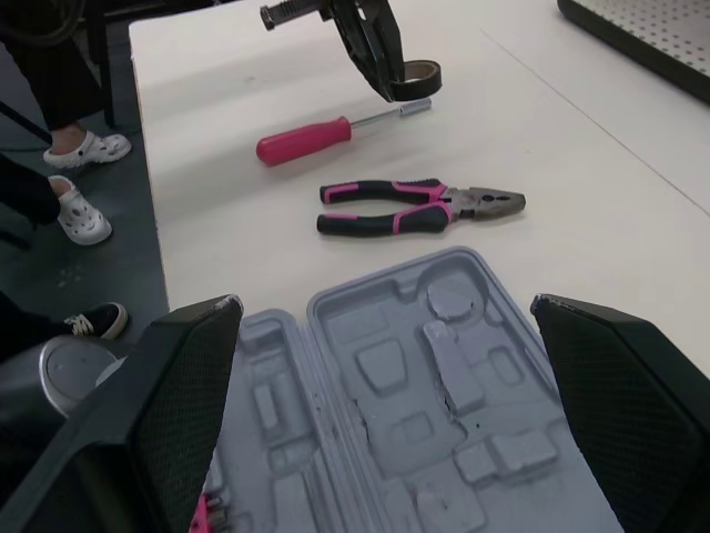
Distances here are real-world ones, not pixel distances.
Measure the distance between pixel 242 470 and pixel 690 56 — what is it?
516mm

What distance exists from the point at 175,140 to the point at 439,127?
25.8cm

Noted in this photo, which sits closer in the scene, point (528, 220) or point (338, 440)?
point (338, 440)

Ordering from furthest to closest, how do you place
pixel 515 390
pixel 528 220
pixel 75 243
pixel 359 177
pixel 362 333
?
pixel 75 243 → pixel 359 177 → pixel 528 220 → pixel 362 333 → pixel 515 390

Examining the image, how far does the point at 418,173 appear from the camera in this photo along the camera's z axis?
1.197 ft

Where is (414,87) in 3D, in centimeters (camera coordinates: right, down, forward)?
(4.1, -13.3, 31.2)

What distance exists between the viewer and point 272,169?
1.263 ft

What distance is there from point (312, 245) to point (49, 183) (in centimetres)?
121.5

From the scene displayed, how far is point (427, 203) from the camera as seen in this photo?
329 mm

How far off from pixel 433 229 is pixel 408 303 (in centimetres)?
6.5

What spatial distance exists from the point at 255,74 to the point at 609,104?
1.211 feet

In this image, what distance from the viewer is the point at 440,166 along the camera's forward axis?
0.369 meters

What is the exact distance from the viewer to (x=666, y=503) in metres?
0.062

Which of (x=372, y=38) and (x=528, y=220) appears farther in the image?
(x=528, y=220)

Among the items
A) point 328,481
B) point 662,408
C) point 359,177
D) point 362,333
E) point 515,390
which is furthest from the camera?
point 359,177

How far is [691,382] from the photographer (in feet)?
0.205

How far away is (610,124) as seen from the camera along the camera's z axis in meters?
0.396

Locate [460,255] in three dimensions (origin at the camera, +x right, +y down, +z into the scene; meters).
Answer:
(0.069, -0.010, 0.291)

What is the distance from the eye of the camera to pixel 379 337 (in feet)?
0.886

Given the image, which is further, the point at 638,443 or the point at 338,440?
the point at 338,440

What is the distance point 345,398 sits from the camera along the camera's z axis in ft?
0.804

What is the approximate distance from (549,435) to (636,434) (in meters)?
0.179

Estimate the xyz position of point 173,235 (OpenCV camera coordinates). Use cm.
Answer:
(-15.0, -2.8, 35.1)
